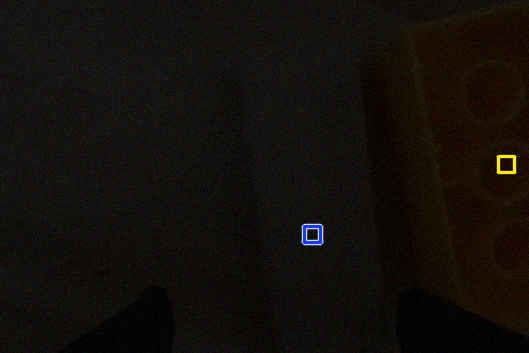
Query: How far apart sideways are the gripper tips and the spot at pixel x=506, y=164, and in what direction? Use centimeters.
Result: right: 4.5 cm
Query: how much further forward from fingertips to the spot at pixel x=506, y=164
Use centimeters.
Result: 0.6 cm
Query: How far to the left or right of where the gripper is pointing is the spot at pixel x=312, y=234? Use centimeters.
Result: right: 0.5 cm
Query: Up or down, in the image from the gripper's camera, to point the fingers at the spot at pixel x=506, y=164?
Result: up
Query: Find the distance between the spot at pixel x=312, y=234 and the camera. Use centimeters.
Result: 11.7 cm
